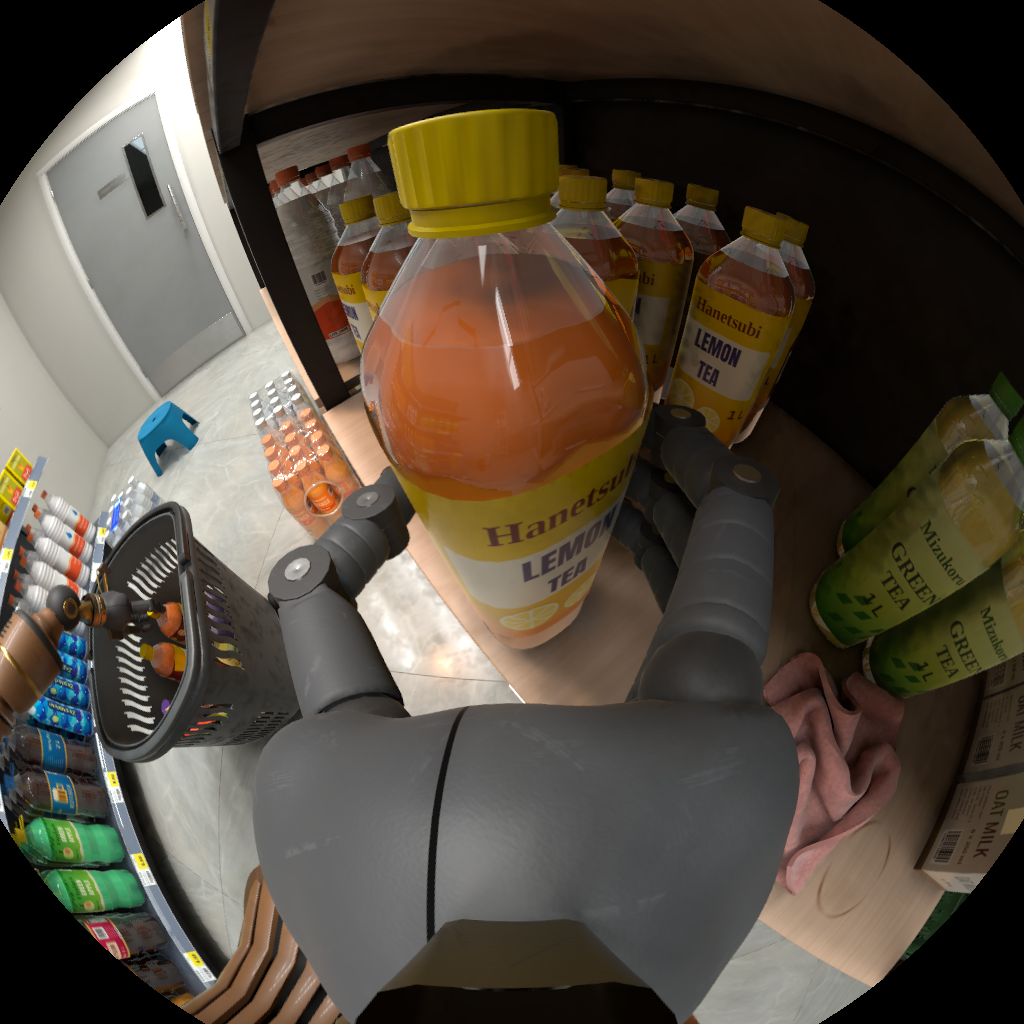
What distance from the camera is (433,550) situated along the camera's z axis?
311 mm

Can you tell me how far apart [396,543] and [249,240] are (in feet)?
1.276

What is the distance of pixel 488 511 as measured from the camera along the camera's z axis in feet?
0.244

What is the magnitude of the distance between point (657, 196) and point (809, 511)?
345 mm

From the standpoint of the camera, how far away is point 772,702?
20.6 cm

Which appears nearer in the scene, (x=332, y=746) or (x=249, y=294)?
(x=332, y=746)

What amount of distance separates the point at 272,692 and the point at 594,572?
655 millimetres

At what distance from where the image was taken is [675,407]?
101mm

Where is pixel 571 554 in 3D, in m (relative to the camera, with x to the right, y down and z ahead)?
(0.019, 0.014, 0.114)

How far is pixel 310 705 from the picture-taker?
5.7 cm

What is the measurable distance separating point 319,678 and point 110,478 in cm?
266.5

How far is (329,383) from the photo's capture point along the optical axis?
416 millimetres

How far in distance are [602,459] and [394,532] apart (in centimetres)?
7.1

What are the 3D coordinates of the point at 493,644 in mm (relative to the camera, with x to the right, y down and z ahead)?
(-14, 102, 263)

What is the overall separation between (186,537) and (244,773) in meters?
0.585

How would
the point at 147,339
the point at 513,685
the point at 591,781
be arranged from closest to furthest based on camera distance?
the point at 591,781, the point at 513,685, the point at 147,339

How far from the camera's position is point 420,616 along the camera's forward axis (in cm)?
73.4

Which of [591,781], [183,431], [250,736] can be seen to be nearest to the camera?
[591,781]

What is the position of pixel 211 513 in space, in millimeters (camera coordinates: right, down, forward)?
(-1041, 5, 942)

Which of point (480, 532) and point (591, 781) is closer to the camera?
point (591, 781)

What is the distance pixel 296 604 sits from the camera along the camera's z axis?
7.6cm

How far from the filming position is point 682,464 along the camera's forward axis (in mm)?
86

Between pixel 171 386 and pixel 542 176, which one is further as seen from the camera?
pixel 171 386
